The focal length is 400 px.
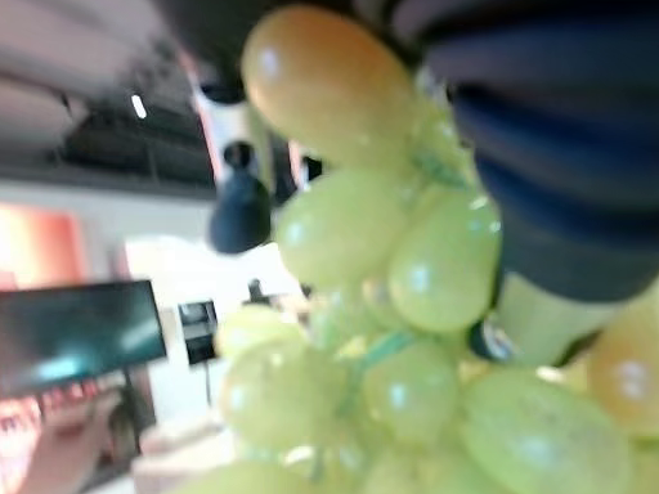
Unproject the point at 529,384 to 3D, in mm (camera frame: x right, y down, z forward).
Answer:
(49, 34, 93)

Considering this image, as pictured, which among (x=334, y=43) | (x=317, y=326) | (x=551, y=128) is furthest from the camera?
(x=317, y=326)

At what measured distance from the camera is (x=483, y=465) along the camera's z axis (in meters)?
0.10

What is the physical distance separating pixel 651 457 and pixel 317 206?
11.0 cm

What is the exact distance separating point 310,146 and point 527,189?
0.188ft

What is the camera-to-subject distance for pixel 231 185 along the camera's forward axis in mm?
127

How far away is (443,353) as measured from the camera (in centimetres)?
10.5

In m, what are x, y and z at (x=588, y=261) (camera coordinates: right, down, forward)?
(0.042, 0.002, 0.062)

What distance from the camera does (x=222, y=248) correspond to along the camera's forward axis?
0.413 ft

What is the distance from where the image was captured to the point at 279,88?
0.09 m

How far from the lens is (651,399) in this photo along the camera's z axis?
90mm

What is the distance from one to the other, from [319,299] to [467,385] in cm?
4.8

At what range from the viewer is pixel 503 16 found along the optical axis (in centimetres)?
4.1

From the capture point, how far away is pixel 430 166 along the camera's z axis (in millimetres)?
104

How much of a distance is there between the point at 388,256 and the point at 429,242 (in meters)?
0.01

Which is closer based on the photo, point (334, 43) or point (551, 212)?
point (551, 212)

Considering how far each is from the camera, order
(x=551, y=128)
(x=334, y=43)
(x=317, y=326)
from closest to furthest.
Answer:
(x=551, y=128)
(x=334, y=43)
(x=317, y=326)

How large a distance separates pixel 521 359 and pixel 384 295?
38 mm

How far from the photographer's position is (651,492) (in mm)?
95

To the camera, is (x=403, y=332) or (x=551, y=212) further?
(x=403, y=332)

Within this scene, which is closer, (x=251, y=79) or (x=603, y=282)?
(x=603, y=282)

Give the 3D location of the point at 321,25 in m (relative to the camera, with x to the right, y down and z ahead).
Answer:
(-0.001, -0.046, 0.086)

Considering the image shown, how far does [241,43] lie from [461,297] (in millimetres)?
75
